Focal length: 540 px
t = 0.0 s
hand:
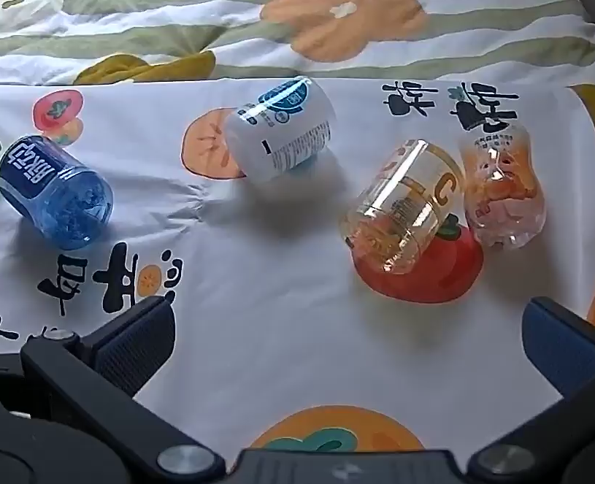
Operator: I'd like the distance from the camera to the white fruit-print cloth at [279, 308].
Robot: 37.7 centimetres
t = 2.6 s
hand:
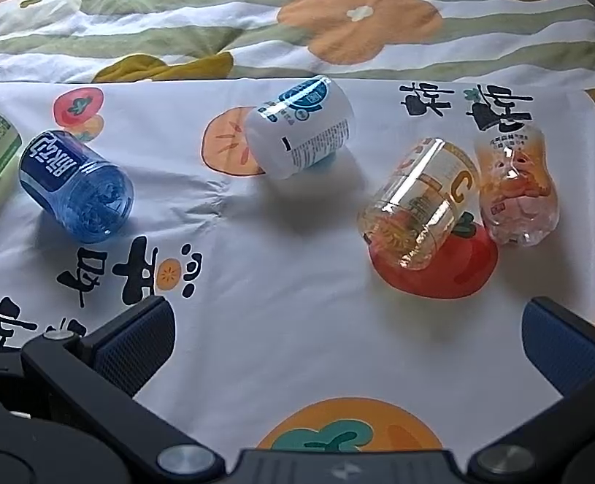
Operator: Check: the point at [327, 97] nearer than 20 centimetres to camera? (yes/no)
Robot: no
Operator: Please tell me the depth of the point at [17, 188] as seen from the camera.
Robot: 46.2 centimetres
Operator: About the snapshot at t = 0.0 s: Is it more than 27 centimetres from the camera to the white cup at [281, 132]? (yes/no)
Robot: yes
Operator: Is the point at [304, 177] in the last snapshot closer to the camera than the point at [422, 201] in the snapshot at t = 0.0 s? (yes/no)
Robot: no
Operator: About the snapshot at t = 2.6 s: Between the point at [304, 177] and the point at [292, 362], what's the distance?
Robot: 16.2 centimetres
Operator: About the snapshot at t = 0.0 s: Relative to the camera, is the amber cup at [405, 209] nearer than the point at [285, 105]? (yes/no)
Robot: yes
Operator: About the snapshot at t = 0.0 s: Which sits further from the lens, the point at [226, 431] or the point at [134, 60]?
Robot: the point at [134, 60]
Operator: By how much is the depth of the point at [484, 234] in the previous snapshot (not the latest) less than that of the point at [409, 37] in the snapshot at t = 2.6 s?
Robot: 48.3 centimetres
